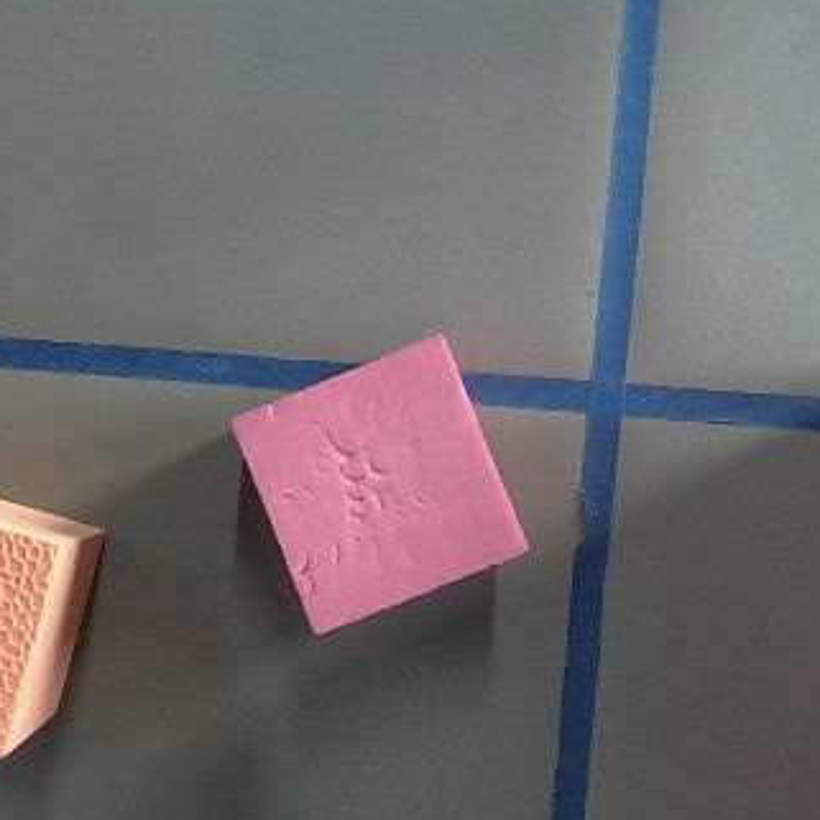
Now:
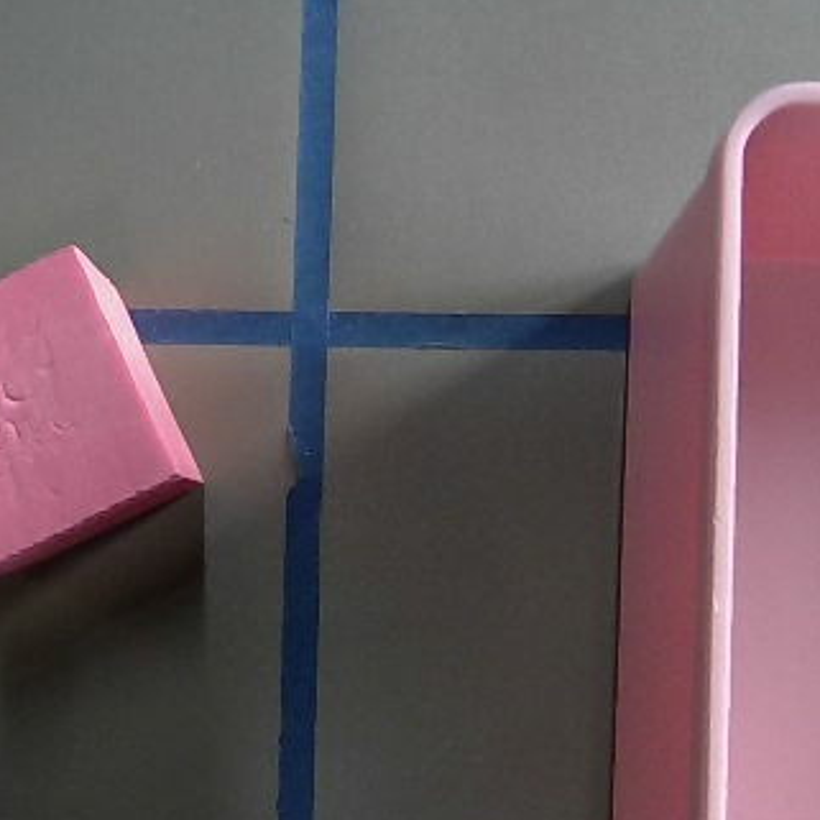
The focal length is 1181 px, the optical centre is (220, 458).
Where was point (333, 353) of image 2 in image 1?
[626, 423]
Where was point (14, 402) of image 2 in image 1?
[378, 475]
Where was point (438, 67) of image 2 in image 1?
[744, 159]
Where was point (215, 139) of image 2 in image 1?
[527, 213]
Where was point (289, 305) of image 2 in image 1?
[588, 374]
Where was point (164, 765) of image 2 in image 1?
[447, 789]
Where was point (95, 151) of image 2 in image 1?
[411, 219]
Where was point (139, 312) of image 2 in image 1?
hidden
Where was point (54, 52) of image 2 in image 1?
[376, 120]
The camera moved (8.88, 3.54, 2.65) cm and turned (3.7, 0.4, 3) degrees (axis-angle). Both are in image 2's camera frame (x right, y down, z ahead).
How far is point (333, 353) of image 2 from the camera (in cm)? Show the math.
In image 1: (626, 423)
Lens distortion: small
With the camera's turn undone = (626, 423) rotated by (-3.7, -0.4, -3) degrees = (616, 478)
Shift in x = 616 - 333 = 283 px
Pixels from centre = 616 - 220 = 396 px
Depth = (focal length * move right - pixels from centre * move ahead) / shift = (1181 * 8.88 - 396 * 2.65) / 283 = (10487.28 - 1049.4) / 283 = 9437.88 / 283 = 33.3 cm
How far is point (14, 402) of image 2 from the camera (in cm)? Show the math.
In image 1: (378, 475)
Lens distortion: small
With the camera's turn undone = (378, 475) rotated by (-3.7, -0.4, -3) degrees = (373, 543)
Shift in x = 373 - 14 = 359 px
Pixels from centre = 373 - 220 = 153 px
Depth = (focal length * move right - pixels from centre * move ahead) / shift = (1181 * 8.88 - 153 * 2.65) / 359 = (10487.28 - 405.45) / 359 = 10081.83 / 359 = 28.1 cm
